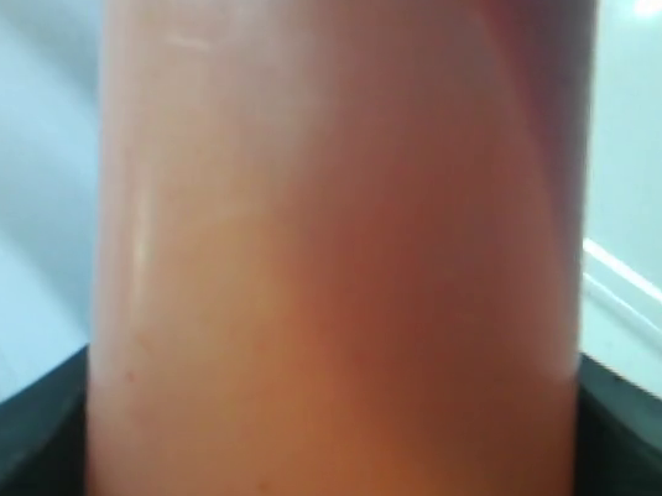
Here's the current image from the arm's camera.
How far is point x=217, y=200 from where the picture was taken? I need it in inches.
Around 2.8 inches

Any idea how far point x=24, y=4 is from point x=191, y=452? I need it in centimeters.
Around 76.2 centimeters

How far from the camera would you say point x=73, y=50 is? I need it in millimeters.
Around 738 millimeters

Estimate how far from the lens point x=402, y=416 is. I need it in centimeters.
Around 7.5 centimeters

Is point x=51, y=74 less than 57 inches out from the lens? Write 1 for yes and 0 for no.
1

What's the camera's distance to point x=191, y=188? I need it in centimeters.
Around 7.1 centimeters

